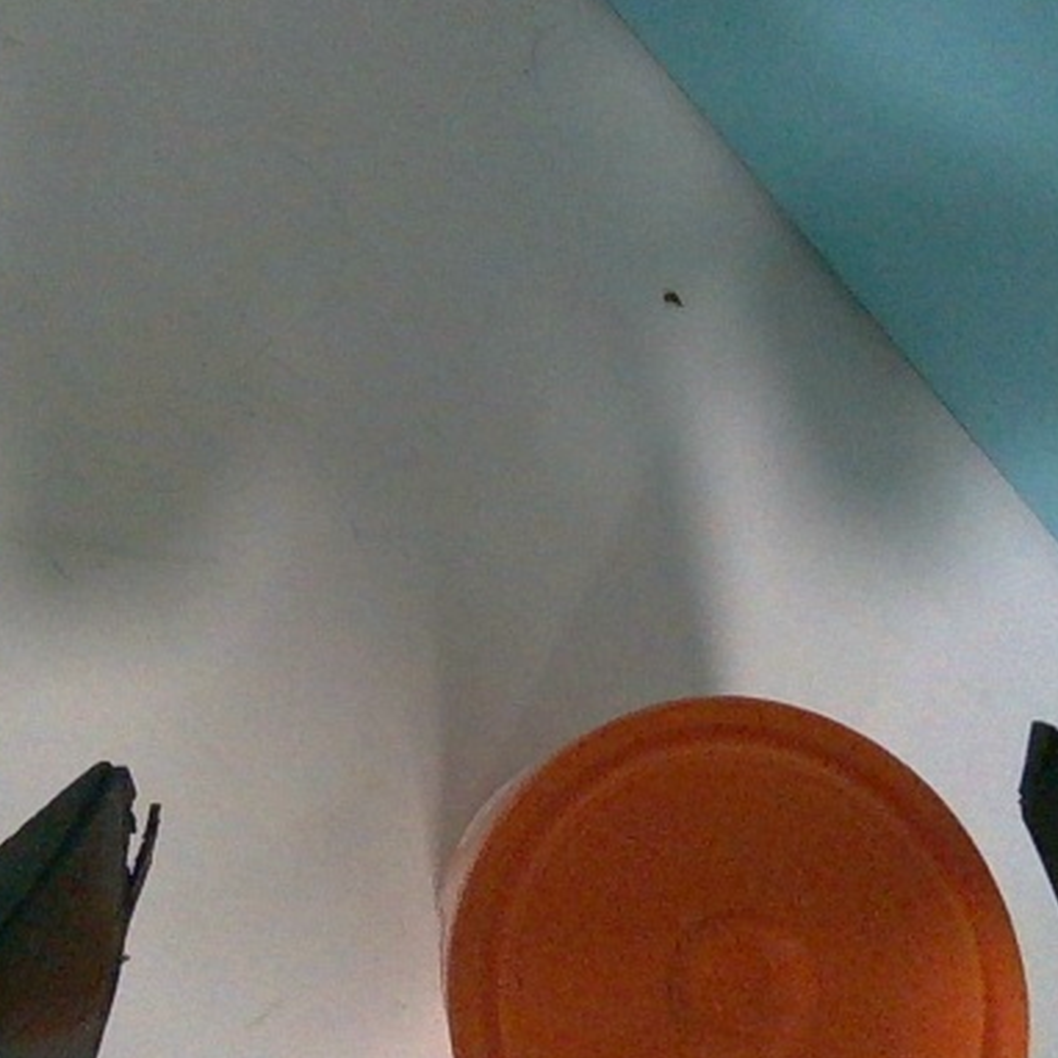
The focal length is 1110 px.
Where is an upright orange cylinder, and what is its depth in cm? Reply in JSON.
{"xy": [738, 943], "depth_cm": 8.5}
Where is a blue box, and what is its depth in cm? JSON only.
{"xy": [948, 126], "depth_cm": 13.8}
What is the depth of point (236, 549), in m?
0.164
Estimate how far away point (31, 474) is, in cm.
16.5
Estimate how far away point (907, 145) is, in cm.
14.7
